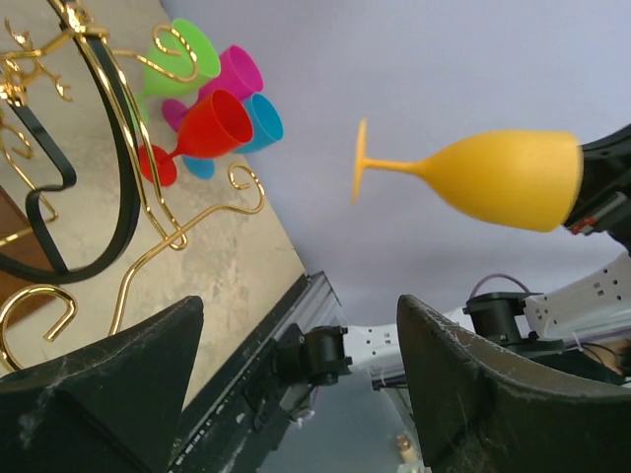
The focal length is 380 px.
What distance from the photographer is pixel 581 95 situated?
0.618m

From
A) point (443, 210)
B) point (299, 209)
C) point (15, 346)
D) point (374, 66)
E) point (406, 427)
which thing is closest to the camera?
point (15, 346)

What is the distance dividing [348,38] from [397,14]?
9.8 centimetres

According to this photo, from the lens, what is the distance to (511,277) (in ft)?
2.518

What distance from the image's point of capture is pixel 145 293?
514 millimetres

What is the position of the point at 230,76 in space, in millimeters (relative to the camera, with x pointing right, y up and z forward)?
(-140, 254, 591)

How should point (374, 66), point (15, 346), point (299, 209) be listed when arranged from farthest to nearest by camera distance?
point (299, 209)
point (374, 66)
point (15, 346)

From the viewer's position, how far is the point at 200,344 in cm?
56.3

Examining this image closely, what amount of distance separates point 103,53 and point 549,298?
0.567m

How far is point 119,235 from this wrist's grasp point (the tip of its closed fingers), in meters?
0.183

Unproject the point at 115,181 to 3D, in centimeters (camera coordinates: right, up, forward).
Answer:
(-28.8, 8.2, 53.6)

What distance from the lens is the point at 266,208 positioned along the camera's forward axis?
32.93 inches

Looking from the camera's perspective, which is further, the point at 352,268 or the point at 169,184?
the point at 352,268

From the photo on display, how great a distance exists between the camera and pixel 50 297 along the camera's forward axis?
0.409 metres

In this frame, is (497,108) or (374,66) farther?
(374,66)

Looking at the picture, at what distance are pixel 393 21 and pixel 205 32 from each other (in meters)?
0.407

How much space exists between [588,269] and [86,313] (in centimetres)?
82.1

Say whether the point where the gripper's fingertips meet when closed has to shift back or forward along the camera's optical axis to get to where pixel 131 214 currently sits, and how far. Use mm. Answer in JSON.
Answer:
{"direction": "forward", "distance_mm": 110}

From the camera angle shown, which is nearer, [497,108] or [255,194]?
[497,108]

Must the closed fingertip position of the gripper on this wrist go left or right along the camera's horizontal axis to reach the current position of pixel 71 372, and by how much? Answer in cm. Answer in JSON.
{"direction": "left", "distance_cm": 4.1}

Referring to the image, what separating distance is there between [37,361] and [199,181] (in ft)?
1.257

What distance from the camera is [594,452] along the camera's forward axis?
1.95 inches

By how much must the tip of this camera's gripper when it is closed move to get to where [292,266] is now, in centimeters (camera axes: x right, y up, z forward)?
(-5.3, -3.4, 69.3)

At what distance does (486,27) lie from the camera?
0.631m

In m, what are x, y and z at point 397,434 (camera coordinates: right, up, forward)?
(0.195, -0.490, 0.960)

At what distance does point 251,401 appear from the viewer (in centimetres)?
59.3

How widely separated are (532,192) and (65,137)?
1.787ft
